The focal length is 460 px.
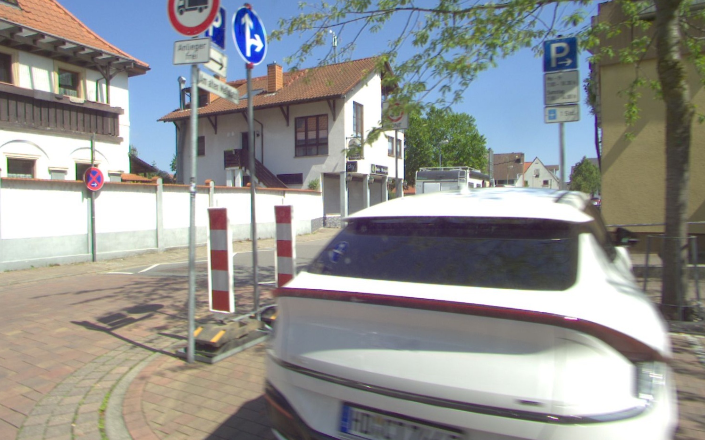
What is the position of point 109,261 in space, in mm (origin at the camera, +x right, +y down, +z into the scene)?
(-6428, 1055, 11805)

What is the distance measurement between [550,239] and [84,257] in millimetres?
12178

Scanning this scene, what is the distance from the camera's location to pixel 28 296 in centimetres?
743

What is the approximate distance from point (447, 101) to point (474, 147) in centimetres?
4923

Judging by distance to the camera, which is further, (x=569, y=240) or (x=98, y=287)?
(x=98, y=287)

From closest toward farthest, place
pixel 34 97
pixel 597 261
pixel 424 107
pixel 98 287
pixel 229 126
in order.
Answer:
pixel 597 261 < pixel 424 107 < pixel 98 287 < pixel 34 97 < pixel 229 126

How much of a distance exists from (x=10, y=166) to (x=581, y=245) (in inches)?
595

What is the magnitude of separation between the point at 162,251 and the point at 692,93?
42.3 ft

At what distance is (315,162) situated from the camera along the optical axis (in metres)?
26.0

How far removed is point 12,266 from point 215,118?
20551 millimetres

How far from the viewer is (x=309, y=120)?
26552 mm

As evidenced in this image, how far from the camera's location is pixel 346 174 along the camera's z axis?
25.3 meters

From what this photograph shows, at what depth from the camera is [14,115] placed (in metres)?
12.3

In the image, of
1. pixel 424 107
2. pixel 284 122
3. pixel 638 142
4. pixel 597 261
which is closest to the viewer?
pixel 597 261

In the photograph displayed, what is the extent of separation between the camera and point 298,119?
26.4 meters

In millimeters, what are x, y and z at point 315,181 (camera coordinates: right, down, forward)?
(-2101, -2098, 25909)

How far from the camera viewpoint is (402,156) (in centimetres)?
3328

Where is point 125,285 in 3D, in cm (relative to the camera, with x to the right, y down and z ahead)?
(-426, 118, 840)

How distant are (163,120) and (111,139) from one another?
15087 mm

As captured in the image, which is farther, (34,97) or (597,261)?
(34,97)

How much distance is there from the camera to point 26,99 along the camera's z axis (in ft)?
41.2

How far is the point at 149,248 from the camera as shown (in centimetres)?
1344

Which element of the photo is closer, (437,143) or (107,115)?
(107,115)
